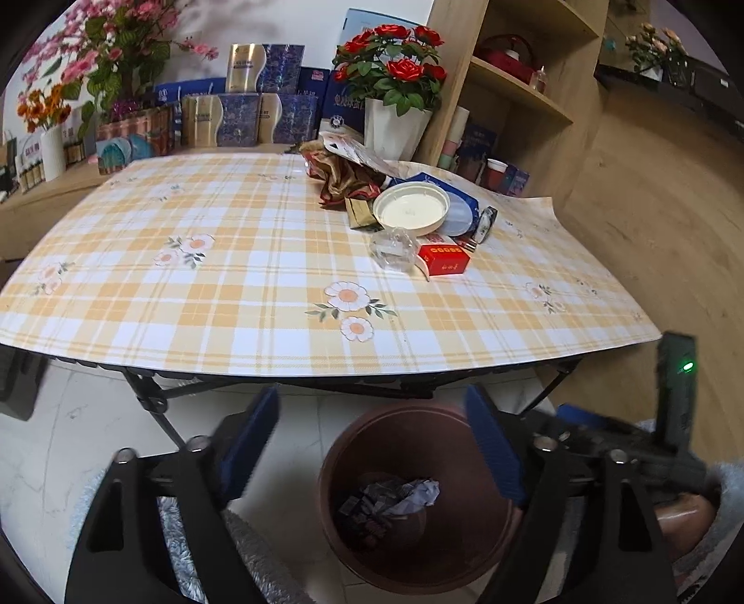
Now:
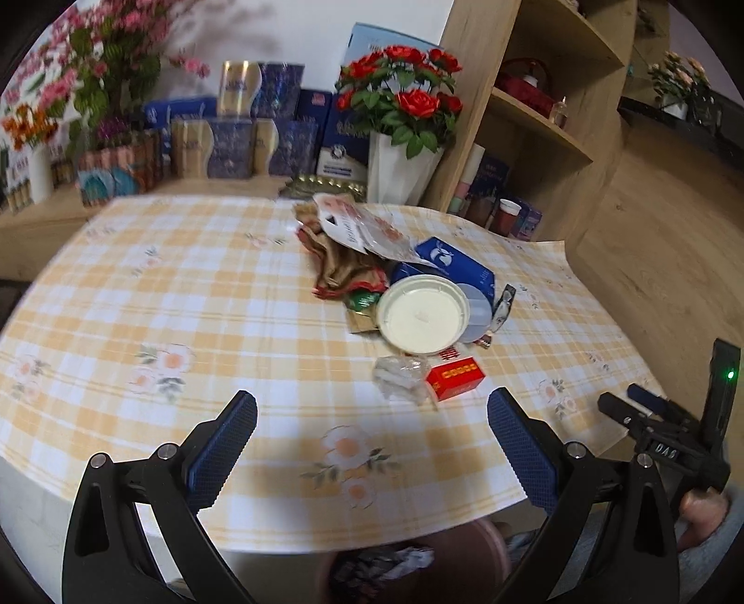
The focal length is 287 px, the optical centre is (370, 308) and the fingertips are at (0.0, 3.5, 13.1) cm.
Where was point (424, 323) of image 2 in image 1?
[412, 215]
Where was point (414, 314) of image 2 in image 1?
[404, 211]
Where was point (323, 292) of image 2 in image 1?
[327, 203]
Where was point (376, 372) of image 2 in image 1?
[372, 248]
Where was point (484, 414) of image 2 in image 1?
[472, 292]
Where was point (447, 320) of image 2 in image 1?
[431, 213]
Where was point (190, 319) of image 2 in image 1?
[213, 220]
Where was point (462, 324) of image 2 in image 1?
[445, 214]
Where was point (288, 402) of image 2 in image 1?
[296, 264]
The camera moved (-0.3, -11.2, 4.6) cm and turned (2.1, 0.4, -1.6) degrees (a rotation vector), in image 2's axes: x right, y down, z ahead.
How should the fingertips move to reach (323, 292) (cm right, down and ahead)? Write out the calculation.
Match in image 1: (327, 203)
Lens distortion: too large to triangulate
Depth by eye: about 32.3 cm
Right of the camera = (x - centre x) * depth / focal length = (323 - 370) * 32.3 / 287 = -5.3 cm
Down from the camera = (y - centre y) * depth / focal length = (292 - 308) * 32.3 / 287 = -1.8 cm
From the fingertips = (right, down, depth) - fingertips = (-5.3, -1.8, 32.3) - (0.0, 3.5, 13.1) = (-5.3, -5.3, 19.2) cm
Between the fingers? no
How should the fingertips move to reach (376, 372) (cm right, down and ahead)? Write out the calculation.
Match in image 1: (372, 248)
Lens distortion: small
Corrected for the turn = (372, 248) rotated by (-2.1, -0.4, 1.6) degrees = (372, 259)
Shift in y = 259 - 372 = -113 px
Pixels from centre = 259 - 308 = -49 px
Depth = (focal length * move down - pixels from centre * move ahead) / shift = (287 * (-11.2) - (-49) * 4.6) / (-113) = (-3214.4 - (-225.4)) / (-113) = -2989 / (-113) = 26.5 cm
Right of the camera = (x - centre x) * depth / focal length = (376 - 370) * 26.5 / 287 = 0.6 cm
Down from the camera = (y - centre y) * depth / focal length = (372 - 308) * 26.5 / 287 = 5.9 cm
From the fingertips = (right, down, depth) - fingertips = (0.6, 5.9, 26.5) - (0.0, 3.5, 13.1) = (0.6, 2.4, 13.4) cm
Between the fingers? no
